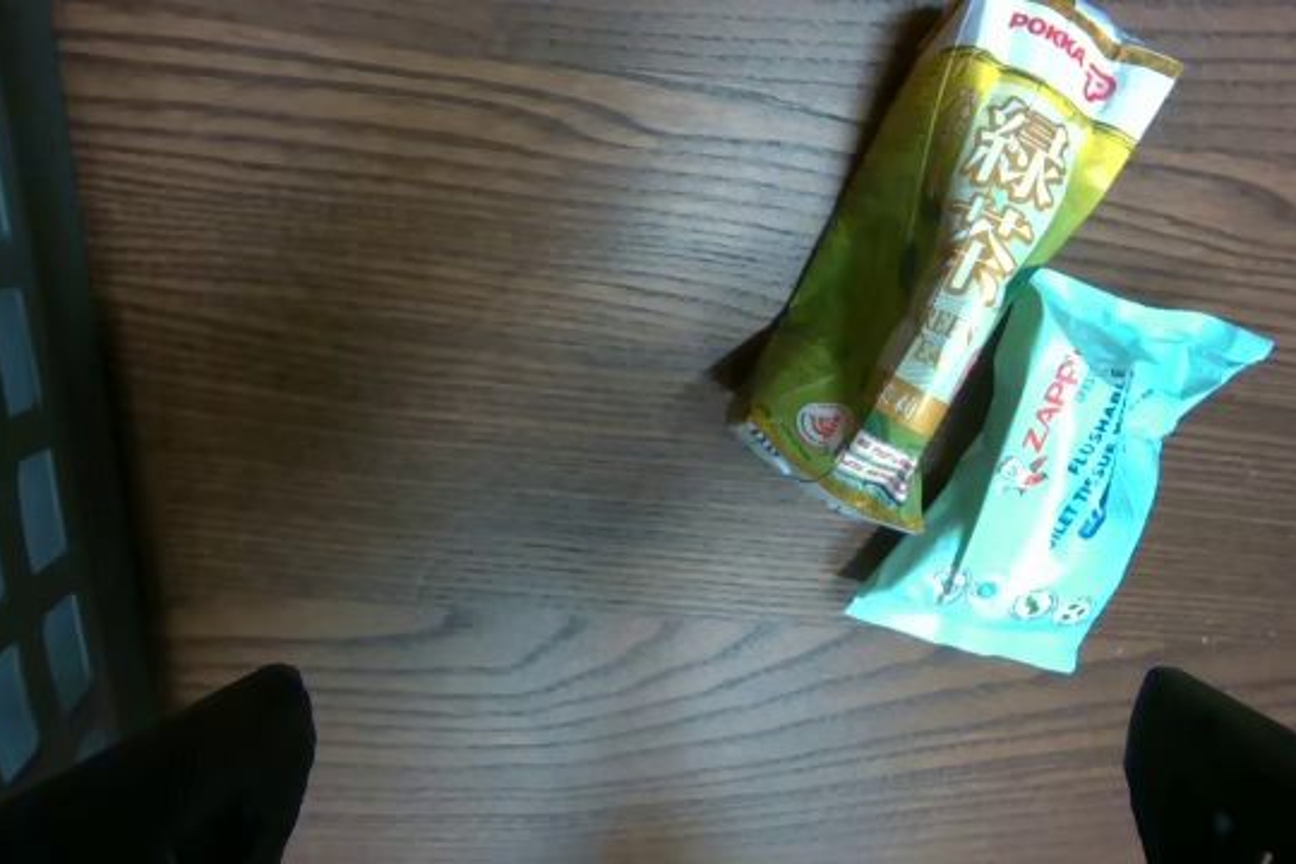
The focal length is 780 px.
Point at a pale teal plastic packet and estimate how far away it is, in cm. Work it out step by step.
Pixel: (994, 586)
Edges: (970, 650), (1150, 308)
Apparent size = sqrt((1150 - 970)^2 + (650 - 308)^2) = 386 px
True size ≈ 11.6 cm
Depth = focal length * true size / apparent size = 780 * 11.6 / 386 = 23.4 cm
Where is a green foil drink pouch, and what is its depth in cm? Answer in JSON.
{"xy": [1030, 97], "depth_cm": 17.2}
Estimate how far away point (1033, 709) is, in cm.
28.4
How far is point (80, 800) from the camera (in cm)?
6.3
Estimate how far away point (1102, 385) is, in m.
0.21
